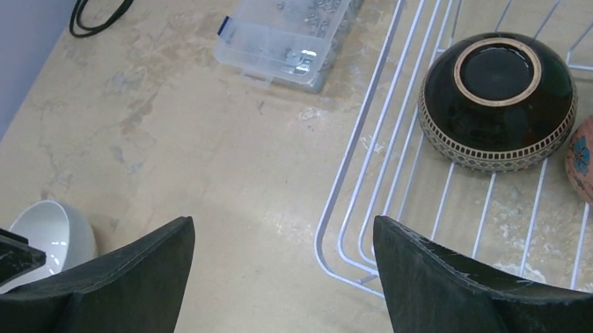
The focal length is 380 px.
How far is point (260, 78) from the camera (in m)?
0.460
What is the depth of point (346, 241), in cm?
34.7
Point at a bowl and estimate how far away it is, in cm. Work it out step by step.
Position in the image: (498, 93)
Endpoints: (497, 32), (497, 170)
Span in pixels = 170 − 32 = 138 px
True span ≈ 10.0 cm
Depth = focal length × true span ÷ span in pixels = 380 × 10.0 ÷ 138 = 27.5 cm
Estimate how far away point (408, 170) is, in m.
0.346
